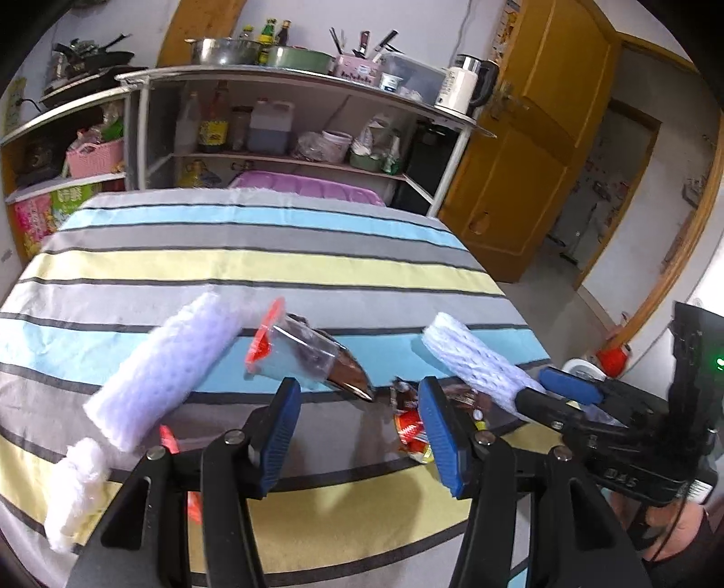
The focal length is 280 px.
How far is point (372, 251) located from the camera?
30.4 centimetres

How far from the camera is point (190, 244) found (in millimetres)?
229

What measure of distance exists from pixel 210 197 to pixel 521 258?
63.91 inches

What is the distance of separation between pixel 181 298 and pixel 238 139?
97.5 cm

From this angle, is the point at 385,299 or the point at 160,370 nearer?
the point at 160,370

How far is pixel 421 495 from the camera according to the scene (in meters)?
0.130

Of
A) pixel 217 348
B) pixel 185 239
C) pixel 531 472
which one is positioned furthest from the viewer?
pixel 185 239

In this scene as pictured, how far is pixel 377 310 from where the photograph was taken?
23.5 centimetres

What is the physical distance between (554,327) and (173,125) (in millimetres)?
2146

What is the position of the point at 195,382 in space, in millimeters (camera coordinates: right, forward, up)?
(-91, 133, -40)

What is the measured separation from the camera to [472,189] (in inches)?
40.52

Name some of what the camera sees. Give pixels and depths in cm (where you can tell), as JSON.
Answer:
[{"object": "white foam net", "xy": [159, 362]}, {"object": "brown wrapper", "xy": [351, 376], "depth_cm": 16.5}, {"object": "yellow-red packet", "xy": [412, 437], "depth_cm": 13.5}, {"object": "striped bed", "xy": [272, 267], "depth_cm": 23.8}]

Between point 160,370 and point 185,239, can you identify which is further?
point 185,239

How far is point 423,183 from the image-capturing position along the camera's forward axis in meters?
1.048

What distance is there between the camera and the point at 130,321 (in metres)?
0.152

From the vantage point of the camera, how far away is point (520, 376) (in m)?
0.178

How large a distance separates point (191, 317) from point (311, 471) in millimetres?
106

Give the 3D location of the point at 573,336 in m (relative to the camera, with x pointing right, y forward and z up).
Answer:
(1.385, 1.395, -0.164)
